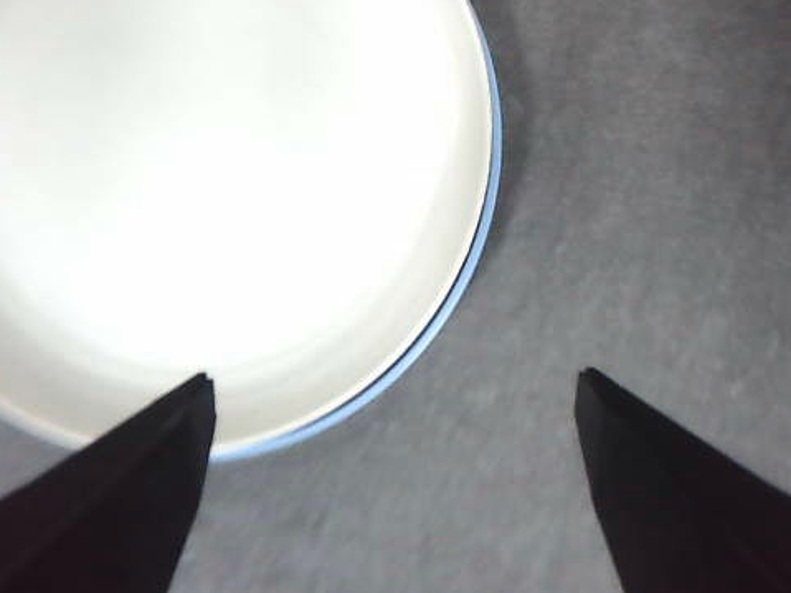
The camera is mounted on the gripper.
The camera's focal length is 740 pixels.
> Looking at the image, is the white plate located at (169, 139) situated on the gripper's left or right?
Left
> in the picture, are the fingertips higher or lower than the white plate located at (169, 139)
Lower
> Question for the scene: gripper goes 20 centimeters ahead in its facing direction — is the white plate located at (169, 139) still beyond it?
No
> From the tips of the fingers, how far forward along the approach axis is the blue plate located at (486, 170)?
Approx. 0.119 meters
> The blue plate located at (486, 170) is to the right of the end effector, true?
Yes
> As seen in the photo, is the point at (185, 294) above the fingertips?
Yes
